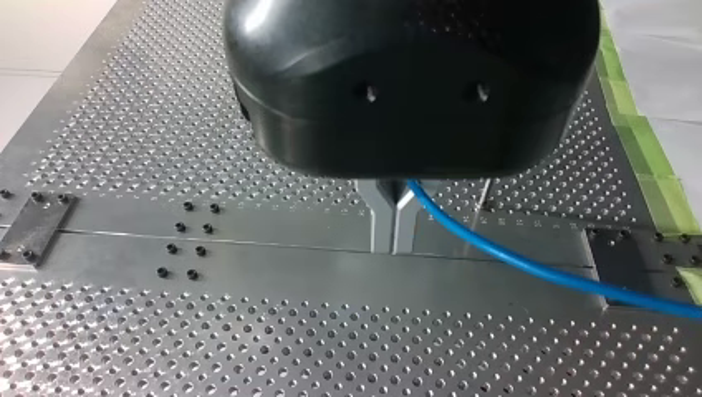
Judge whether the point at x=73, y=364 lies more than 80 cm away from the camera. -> no
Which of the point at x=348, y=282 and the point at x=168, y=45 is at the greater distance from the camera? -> the point at x=168, y=45
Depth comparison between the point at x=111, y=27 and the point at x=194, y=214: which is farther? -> the point at x=111, y=27
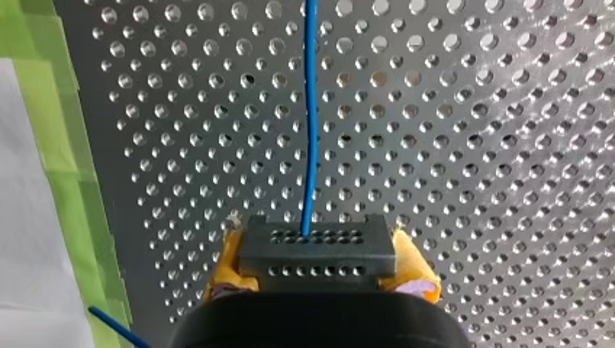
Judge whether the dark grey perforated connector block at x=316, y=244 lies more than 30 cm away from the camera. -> no
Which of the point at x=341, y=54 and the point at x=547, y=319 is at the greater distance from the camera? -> the point at x=547, y=319
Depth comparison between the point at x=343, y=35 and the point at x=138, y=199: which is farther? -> the point at x=138, y=199
